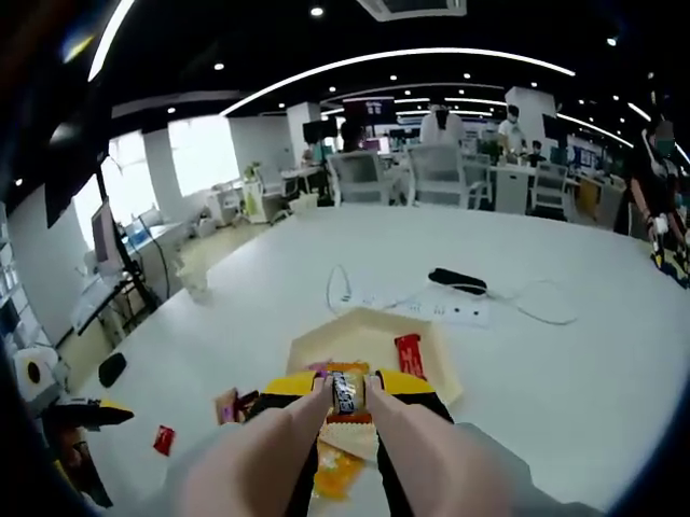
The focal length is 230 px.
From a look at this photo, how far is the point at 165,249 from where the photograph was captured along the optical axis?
160.3cm

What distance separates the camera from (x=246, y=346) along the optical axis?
0.334m

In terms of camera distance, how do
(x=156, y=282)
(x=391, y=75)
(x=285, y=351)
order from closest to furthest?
(x=285, y=351) < (x=156, y=282) < (x=391, y=75)

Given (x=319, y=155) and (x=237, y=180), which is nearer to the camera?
(x=319, y=155)

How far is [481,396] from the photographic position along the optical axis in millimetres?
204

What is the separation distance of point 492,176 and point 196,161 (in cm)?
533.1

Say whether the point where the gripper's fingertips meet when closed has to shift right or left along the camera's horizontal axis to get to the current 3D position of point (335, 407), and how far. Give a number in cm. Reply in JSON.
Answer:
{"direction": "left", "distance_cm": 1.8}

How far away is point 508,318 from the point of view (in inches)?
11.75

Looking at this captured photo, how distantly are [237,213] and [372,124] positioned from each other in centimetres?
316.3

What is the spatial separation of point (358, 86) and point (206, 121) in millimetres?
3662

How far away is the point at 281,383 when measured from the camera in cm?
8.8

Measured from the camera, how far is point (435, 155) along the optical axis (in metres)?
1.433

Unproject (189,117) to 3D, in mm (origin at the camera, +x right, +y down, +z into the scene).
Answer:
(-3474, -3231, 3236)

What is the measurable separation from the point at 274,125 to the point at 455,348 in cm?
685.6

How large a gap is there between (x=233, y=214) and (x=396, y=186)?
137.94 inches

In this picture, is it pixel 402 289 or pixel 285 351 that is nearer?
pixel 285 351

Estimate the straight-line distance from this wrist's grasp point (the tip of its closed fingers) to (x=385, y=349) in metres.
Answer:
0.182

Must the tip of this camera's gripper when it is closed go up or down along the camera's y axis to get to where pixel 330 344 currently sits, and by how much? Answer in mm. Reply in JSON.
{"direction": "down", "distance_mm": 56}

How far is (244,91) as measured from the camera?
3241mm

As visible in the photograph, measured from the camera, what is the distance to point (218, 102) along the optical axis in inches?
138.54

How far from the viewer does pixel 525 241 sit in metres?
0.500

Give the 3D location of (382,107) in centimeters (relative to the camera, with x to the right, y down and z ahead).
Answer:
(38.0, -182.4, 213.1)

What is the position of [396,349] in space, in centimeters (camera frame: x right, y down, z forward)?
(6.4, 11.4, 29.2)

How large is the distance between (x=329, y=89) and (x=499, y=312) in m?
6.140

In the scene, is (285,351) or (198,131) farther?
(198,131)

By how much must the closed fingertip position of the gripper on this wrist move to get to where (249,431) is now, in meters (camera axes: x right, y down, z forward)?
(-0.040, -0.008, -0.080)

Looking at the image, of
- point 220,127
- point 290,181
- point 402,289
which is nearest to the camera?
point 402,289
